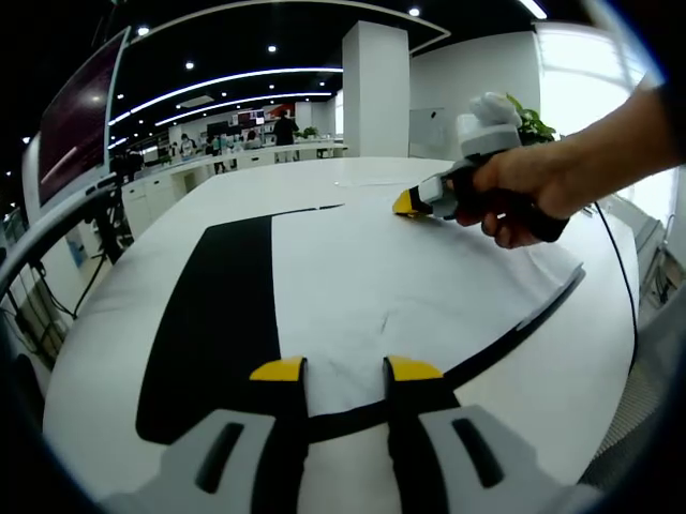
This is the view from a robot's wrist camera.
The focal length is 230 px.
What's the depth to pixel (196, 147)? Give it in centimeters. approx. 431.1 cm
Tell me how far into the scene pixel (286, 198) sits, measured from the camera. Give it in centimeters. approx. 41.9 cm
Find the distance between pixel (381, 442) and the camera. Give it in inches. approx. 3.2 in
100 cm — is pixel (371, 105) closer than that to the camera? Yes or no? no
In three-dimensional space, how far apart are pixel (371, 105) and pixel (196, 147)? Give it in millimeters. approx. 4642 mm
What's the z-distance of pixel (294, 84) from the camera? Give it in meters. approx. 4.945 m
